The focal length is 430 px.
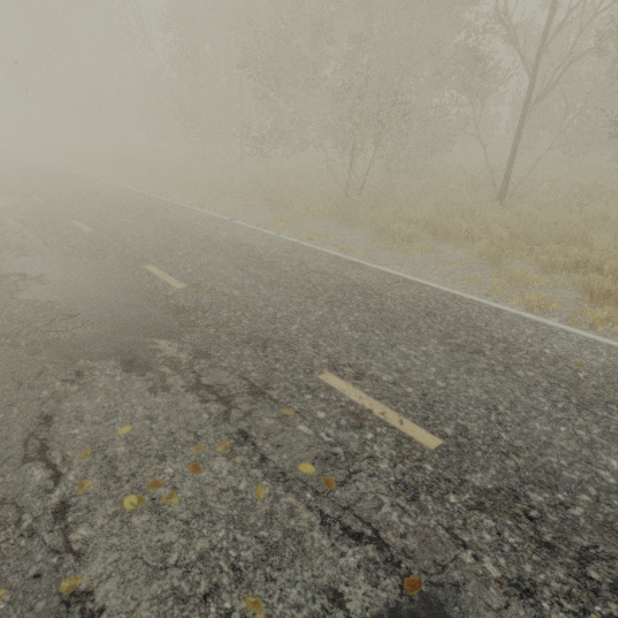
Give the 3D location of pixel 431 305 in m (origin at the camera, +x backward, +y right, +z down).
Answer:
(-6.93, 1.88, -0.03)

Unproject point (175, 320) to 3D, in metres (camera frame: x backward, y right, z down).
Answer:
(-6.13, -1.98, 0.18)

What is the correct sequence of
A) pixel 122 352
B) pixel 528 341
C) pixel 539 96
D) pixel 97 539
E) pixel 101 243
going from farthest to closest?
pixel 539 96, pixel 101 243, pixel 528 341, pixel 122 352, pixel 97 539

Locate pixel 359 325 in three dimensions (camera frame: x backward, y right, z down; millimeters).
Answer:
(-6122, 678, 255)

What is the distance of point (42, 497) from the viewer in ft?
10.8

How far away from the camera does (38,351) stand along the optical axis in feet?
17.6

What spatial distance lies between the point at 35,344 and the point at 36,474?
259 centimetres

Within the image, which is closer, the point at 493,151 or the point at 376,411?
the point at 376,411

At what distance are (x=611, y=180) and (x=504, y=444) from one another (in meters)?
18.3

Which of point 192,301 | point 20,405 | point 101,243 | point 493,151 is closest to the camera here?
point 20,405

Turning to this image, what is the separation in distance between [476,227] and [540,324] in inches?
205

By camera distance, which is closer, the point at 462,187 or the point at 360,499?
the point at 360,499

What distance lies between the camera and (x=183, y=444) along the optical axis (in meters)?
3.87

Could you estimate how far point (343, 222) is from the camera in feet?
41.1

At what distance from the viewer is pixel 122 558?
2.85 metres

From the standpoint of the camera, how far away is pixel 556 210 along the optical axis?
12.0 meters

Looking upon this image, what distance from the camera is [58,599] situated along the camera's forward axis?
8.48 feet

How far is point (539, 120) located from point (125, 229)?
21.7m

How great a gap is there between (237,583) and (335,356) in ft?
9.76

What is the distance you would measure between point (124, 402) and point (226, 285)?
3342 millimetres

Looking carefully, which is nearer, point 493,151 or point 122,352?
point 122,352

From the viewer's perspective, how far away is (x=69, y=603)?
2563 mm

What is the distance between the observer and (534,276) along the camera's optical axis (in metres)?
8.41
